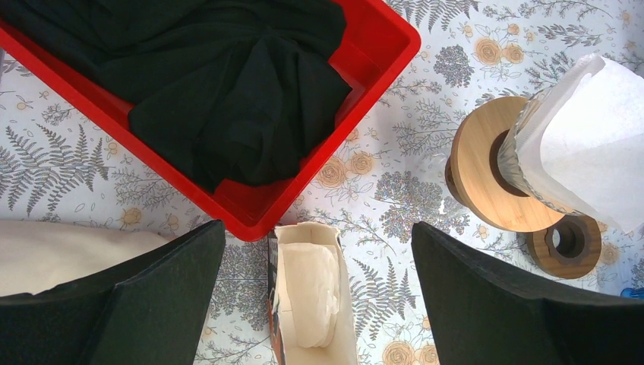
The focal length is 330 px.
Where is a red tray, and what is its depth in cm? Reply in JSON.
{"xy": [381, 42], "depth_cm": 38.9}
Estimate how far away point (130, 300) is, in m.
0.077
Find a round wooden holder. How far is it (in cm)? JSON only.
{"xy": [510, 211], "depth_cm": 27.4}
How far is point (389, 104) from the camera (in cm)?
42.6
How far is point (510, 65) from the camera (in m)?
0.462
